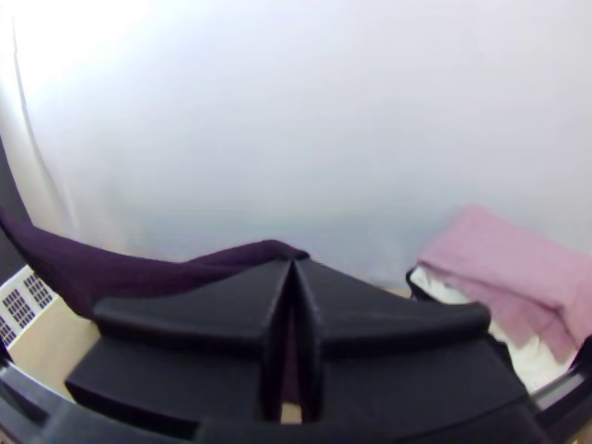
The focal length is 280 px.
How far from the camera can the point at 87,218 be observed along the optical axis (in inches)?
35.04

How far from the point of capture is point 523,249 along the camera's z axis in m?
0.263

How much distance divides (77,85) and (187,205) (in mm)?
513

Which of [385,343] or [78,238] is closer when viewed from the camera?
[385,343]

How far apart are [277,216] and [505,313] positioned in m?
0.493

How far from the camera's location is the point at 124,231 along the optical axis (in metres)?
0.851

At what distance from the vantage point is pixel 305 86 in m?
0.455

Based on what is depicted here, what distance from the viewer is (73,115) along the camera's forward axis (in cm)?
63.4

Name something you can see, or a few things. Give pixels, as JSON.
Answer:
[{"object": "dark cloth", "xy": [106, 268]}]

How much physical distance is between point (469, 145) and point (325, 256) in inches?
15.55

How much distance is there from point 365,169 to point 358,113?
0.110 meters

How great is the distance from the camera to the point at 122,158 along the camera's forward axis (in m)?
0.669

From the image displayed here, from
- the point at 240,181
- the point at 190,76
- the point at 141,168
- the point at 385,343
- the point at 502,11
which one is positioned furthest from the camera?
the point at 141,168

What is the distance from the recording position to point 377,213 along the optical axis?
557 millimetres

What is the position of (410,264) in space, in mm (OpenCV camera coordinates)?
(258, 101, 599)

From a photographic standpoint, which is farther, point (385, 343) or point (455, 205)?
point (455, 205)

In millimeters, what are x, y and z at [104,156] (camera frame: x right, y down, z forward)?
(-577, -179, 688)

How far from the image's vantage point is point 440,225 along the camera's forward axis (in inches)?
20.86
